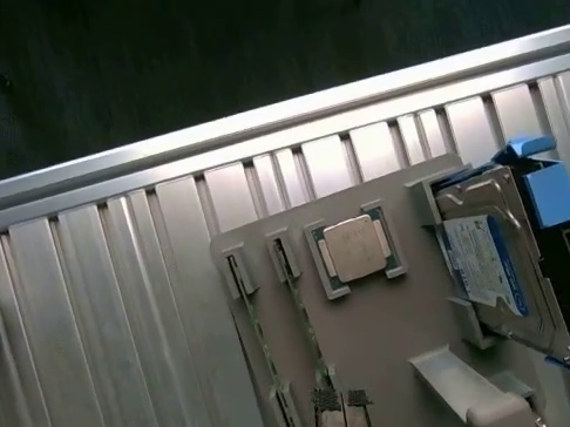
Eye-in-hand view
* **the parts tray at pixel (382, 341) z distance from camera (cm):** 35
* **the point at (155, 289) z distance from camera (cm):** 37
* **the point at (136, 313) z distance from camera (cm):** 37
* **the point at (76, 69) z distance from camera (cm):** 127
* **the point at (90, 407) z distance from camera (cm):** 36
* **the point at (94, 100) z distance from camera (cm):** 126
